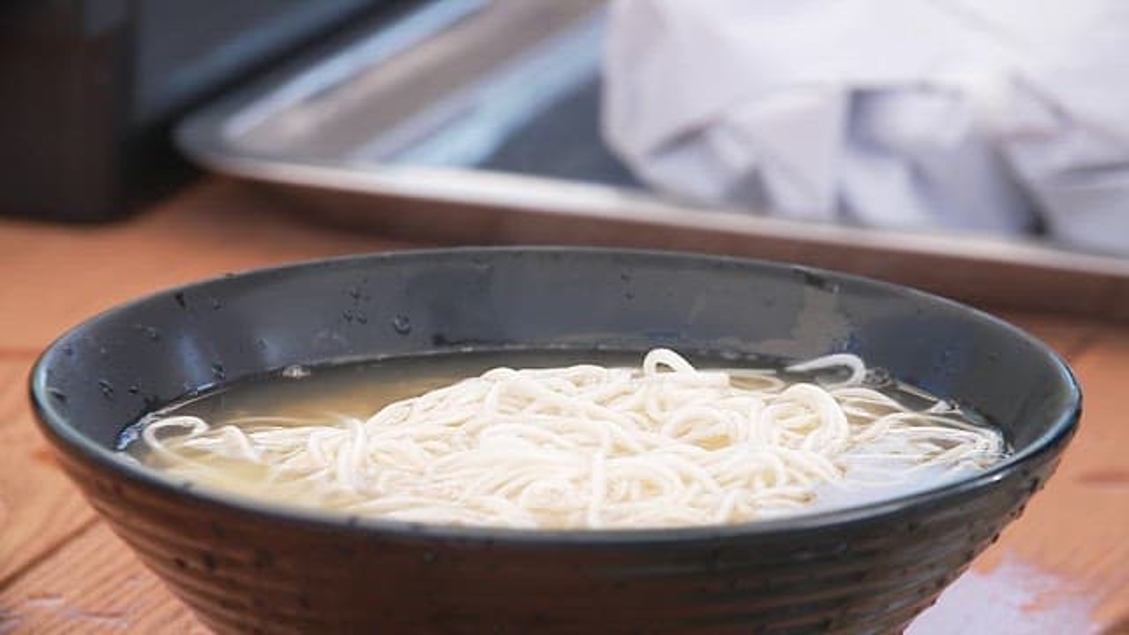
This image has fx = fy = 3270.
Operator: Figure out the length of the bowl rim. No need to be exact.
Robot: 20 centimeters
